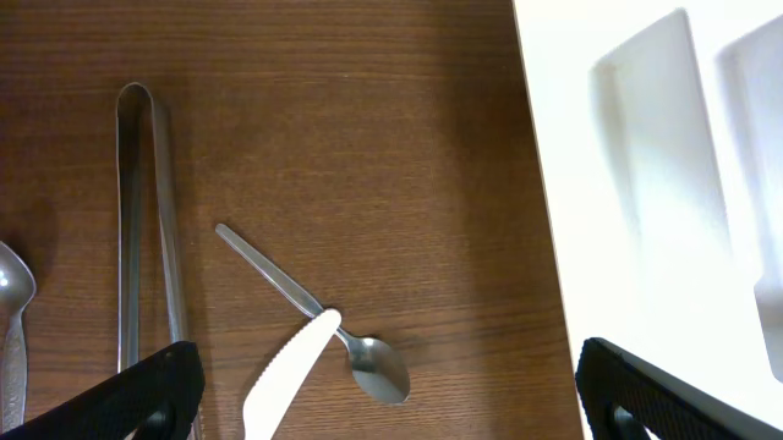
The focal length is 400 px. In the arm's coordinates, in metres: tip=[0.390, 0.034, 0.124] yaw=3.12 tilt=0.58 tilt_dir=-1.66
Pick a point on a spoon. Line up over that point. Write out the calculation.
Spoon: at (382, 378)
Going straight down, the gripper lands at: (381, 307)
Gap right in the picture ≈ 0.001 m
Gap up in the picture ≈ -0.035 m
Picture right, in the arm's axes = (cos(yaw), sin(yaw)) = (cos(3.12), sin(3.12)) = (-1.000, 0.022)
Picture up, in the arm's axes = (-sin(yaw), cos(yaw)) = (-0.022, -1.000)
Move = gap right × picture right + gap up × picture up = 0.001 × (-1.000, 0.022) + (-0.035) × (-0.022, -1.000) = (0.000, 0.035) m
New position = tip + move = (0.390, 0.034) + (0.000, 0.035) = (0.390, 0.069) m
Length of the move = √(0.000² + 0.035²) = 0.035 m
Lined up before the move (within 0.02 m)? 0.035 ≥ 0.02, so no
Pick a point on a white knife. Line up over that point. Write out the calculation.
White knife: at (270, 397)
Going straight down, the gripper lands at: (381, 307)
Gap right in the picture ≈ -0.060 m
Gap up in the picture ≈ -0.048 m
Picture right, in the arm's axes = (cos(yaw), sin(yaw)) = (cos(3.12), sin(3.12)) = (-1.000, 0.022)
Picture up, in the arm's axes = (-sin(yaw), cos(yaw)) = (-0.022, -1.000)
Move = gap right × picture right + gap up × picture up = -0.060 × (-1.000, 0.022) + (-0.048) × (-0.022, -1.000) = (0.061, 0.047) m
New position = tip + move = (0.390, 0.034) + (0.061, 0.047) = (0.451, 0.081) m
Length of the move = √(0.061² + 0.047²) = 0.077 m
Lined up before the move (within 0.02 m)? 0.077 ≥ 0.02, so no
